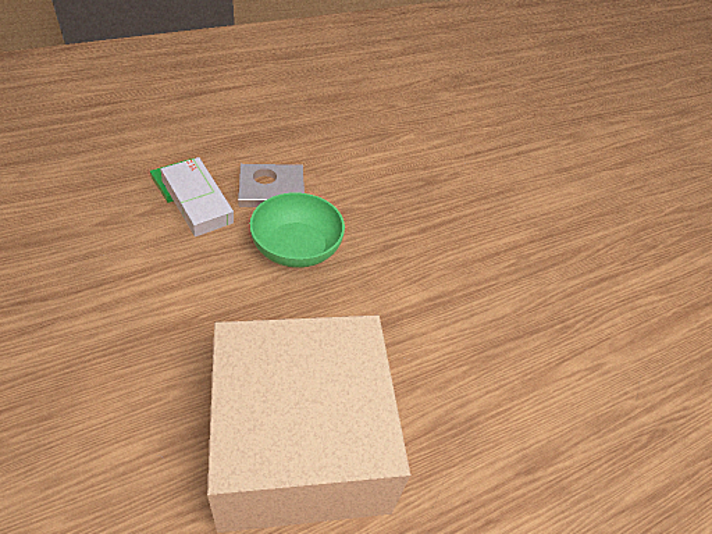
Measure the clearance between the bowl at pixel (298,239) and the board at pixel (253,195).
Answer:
0.5 in
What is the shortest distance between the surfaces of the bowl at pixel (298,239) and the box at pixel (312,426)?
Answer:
3.8 in
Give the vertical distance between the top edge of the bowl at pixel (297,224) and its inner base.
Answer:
1.0 in
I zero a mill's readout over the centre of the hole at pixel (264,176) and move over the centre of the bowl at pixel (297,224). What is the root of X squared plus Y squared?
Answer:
3.8 in
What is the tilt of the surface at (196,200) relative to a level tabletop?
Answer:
9°
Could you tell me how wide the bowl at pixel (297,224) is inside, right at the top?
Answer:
3.3 in
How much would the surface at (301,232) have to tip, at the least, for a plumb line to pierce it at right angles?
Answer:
0°
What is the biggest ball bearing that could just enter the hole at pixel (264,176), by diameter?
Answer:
1.0 in
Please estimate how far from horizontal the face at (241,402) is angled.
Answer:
0°
